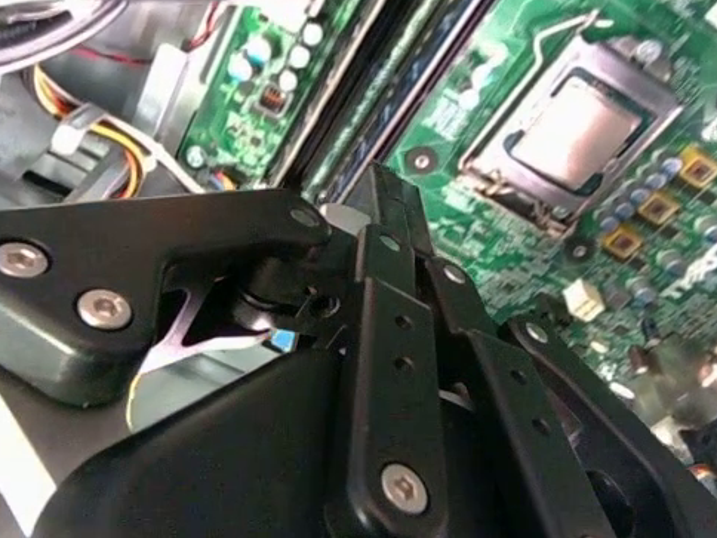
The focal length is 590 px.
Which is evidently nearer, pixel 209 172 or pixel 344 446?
pixel 344 446

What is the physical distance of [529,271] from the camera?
0.806 ft

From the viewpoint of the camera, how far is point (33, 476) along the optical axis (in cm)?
6.6

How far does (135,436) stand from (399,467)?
3.0 cm

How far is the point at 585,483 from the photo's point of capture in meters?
0.082

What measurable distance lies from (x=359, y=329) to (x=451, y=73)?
5.25 inches

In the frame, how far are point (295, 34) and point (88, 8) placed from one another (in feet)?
0.216

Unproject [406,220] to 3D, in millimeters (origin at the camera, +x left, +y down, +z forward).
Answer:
(-12, -12, 146)

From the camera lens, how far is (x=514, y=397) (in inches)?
3.58

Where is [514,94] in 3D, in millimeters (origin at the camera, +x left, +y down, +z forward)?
(-52, -59, 195)

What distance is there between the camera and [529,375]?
99 mm

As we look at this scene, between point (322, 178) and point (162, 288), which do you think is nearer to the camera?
point (162, 288)

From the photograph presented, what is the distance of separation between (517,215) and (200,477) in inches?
7.35

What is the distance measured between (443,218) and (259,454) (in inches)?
6.86

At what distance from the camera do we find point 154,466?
0.062m

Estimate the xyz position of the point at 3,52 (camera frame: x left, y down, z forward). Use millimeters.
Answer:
(89, -54, 141)

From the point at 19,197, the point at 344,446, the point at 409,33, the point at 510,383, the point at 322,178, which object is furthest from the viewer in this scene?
the point at 322,178

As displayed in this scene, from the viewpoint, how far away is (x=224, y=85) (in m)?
0.205

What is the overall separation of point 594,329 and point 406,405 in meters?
0.209

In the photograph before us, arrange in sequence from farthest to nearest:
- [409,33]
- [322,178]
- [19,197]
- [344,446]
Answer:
[322,178] > [409,33] > [19,197] > [344,446]

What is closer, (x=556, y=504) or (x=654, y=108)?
(x=556, y=504)

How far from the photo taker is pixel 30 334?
0.068m

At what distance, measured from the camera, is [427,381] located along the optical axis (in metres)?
0.085
